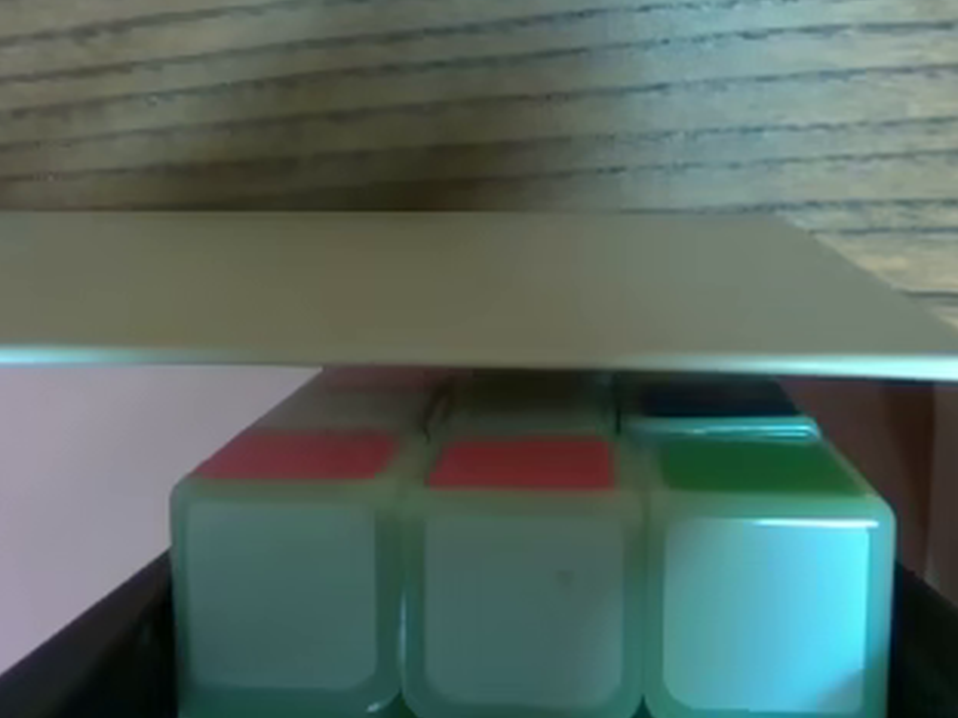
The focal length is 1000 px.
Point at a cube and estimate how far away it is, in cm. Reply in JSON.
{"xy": [526, 501], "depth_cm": 7.6}
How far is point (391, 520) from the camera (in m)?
0.076
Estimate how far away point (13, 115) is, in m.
0.181
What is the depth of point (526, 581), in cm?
7.6
